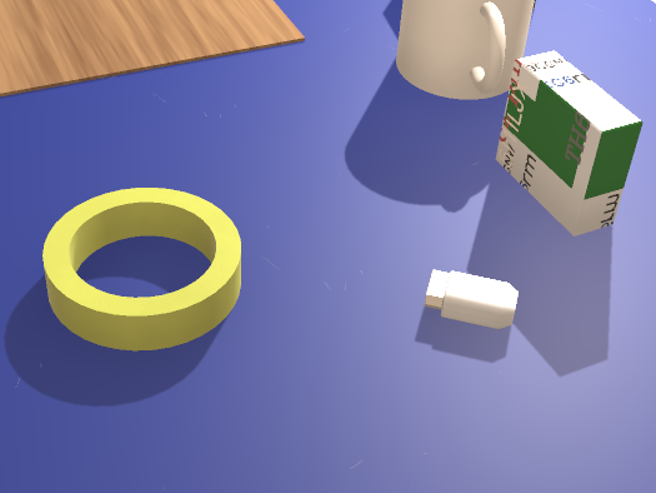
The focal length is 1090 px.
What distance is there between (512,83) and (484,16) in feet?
0.24

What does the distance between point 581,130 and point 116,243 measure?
10.36 inches

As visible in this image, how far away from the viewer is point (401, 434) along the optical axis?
1.676 ft

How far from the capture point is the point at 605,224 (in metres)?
0.64

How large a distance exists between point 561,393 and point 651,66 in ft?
1.11

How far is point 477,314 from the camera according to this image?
0.56m

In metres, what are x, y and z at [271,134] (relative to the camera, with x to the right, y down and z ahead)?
(-0.036, -0.071, 0.691)

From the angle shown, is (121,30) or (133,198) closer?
(133,198)

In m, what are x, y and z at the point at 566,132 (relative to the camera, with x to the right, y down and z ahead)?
(0.133, -0.064, 0.610)

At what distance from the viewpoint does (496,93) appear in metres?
0.74

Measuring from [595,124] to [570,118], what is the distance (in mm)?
19

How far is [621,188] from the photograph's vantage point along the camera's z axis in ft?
2.04

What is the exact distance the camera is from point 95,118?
69.3cm

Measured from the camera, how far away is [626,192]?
667 millimetres

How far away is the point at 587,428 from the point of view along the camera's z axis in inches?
20.51

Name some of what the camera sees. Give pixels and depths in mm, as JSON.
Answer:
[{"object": "box", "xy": [566, 142], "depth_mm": 612}, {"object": "mug", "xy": [466, 13], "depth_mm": 694}, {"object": "plug", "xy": [472, 298], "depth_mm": 561}]
